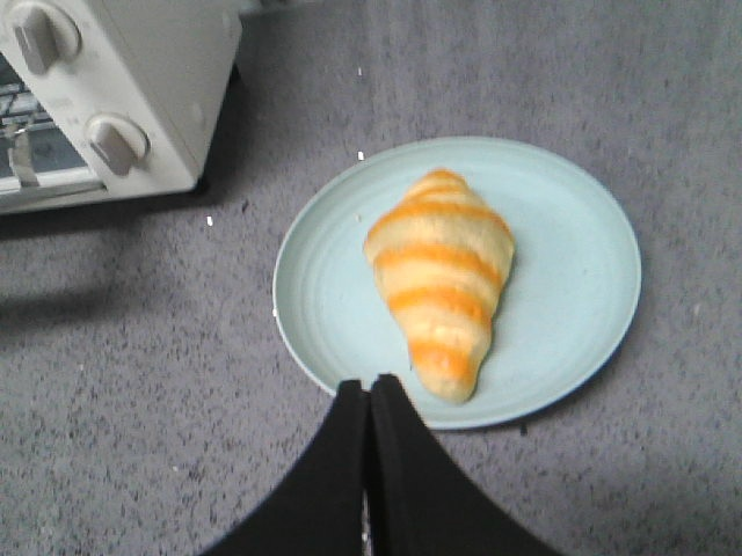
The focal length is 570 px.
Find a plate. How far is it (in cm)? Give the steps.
Pixel: (570, 295)
Opposite edges: (294, 222), (623, 335)
Size in the image = √((623 - 294)² + (335 - 222)²) = 348 px
True size ≈ 19.6 cm
Depth = focal length · true size / size in the image = 570 · 19.6 / 348 = 32.1 cm
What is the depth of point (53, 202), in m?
0.401
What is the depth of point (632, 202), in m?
0.347
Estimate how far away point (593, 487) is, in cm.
25.5
